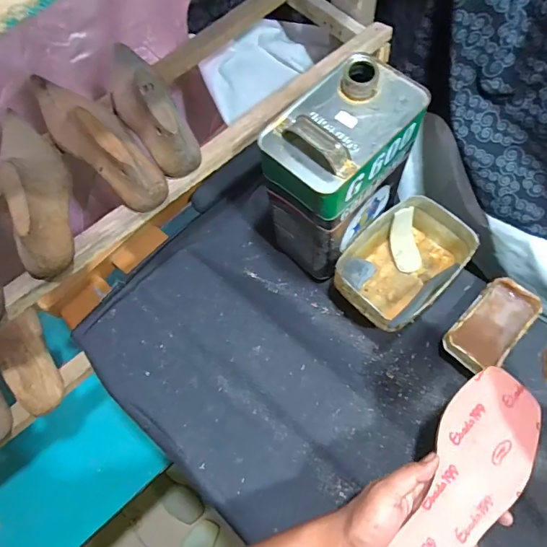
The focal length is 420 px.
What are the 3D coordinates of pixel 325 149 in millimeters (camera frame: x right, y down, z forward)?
(51, -120, 404)

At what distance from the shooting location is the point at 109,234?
472mm

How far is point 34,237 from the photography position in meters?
0.398

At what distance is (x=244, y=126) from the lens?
524mm

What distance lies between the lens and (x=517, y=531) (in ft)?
1.554

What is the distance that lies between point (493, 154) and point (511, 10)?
19.0cm

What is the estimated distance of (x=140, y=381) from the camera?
1.871 feet

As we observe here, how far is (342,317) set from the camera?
2.042 feet

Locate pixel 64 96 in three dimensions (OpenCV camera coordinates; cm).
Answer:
(-25.6, -21.7, 51.3)

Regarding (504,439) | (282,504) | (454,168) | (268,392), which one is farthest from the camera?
(454,168)

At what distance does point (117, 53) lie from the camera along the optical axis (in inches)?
22.54

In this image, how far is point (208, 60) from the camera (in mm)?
753

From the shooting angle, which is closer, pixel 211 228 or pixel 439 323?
pixel 439 323

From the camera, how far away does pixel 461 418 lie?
1.363 feet

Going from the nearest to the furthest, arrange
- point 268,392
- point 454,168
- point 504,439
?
point 504,439 → point 268,392 → point 454,168

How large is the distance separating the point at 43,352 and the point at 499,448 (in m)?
0.577

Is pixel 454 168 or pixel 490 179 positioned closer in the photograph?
pixel 490 179

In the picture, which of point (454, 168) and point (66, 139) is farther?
point (454, 168)

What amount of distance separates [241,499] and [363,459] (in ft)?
0.509

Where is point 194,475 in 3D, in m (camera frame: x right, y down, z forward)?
(-0.098, 0.251, 0.520)

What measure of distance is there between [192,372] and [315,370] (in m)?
0.168

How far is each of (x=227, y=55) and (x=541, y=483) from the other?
2.643ft

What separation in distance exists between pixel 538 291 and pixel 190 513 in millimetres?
1146
